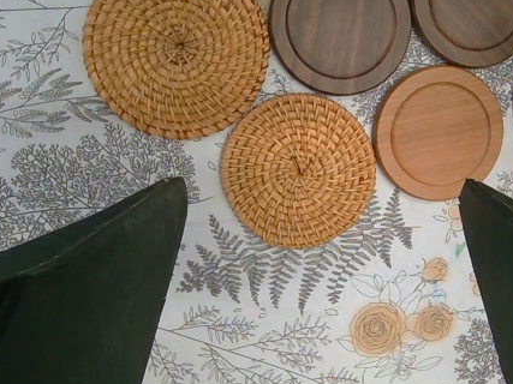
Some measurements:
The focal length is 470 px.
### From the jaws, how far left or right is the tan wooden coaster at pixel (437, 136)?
Right by 7.3 centimeters.

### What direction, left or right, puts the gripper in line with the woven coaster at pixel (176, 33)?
Left.

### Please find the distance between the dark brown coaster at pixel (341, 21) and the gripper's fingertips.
Roughly 16.8 centimeters.

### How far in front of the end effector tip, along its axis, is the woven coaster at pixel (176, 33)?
Roughly 14.1 centimeters.

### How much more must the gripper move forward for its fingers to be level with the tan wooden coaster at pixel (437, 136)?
Roughly 11.7 centimeters.

